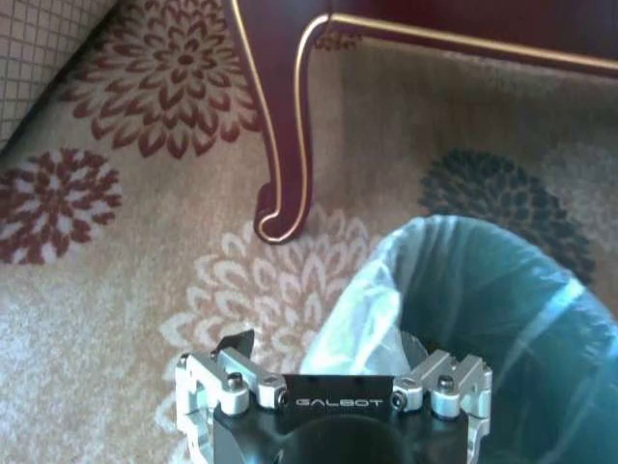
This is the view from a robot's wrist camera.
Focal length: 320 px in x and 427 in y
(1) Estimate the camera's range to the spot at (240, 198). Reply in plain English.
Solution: The distance from the camera to the spot at (240, 198) is 26.3 in.
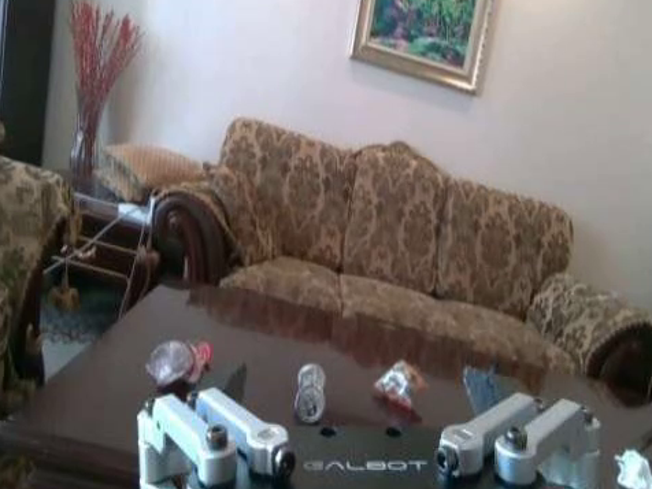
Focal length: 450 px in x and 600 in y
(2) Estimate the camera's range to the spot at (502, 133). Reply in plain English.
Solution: The distance from the camera to the spot at (502, 133) is 110.7 in.
